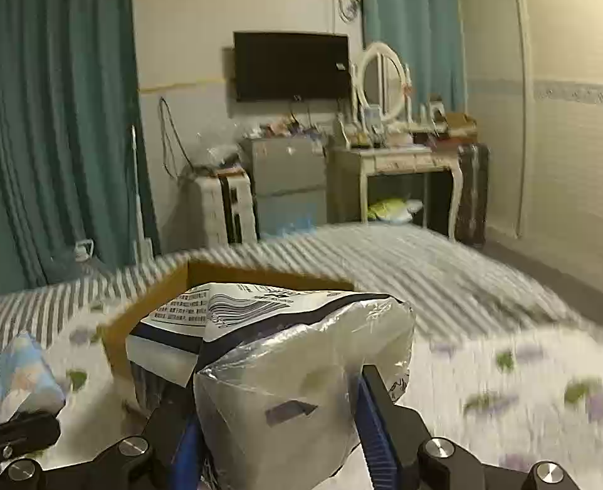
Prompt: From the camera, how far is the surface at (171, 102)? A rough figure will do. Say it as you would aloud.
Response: two hundred centimetres

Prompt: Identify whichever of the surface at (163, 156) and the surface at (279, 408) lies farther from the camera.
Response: the surface at (163, 156)

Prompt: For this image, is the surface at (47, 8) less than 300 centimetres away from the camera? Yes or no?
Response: yes

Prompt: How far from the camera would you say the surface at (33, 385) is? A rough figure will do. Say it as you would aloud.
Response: fifteen centimetres

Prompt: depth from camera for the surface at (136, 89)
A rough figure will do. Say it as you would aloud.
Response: one hundred ninety-two centimetres

